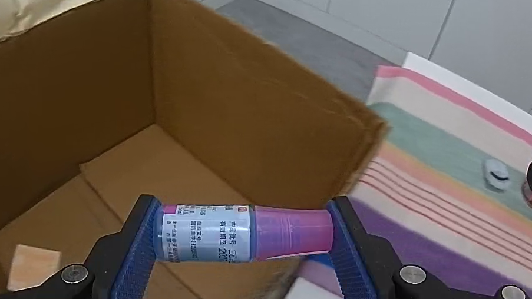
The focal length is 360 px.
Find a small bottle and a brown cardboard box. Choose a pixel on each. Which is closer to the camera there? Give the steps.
Small bottle: pixel (189, 233), depth ~ 10.4 cm
Brown cardboard box: pixel (136, 90), depth ~ 42.8 cm
Compare the depths: 10.4 < 42.8
Closer to the camera: small bottle
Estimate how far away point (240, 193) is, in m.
0.44
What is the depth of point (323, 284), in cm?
31.8
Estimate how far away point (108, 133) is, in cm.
42.8
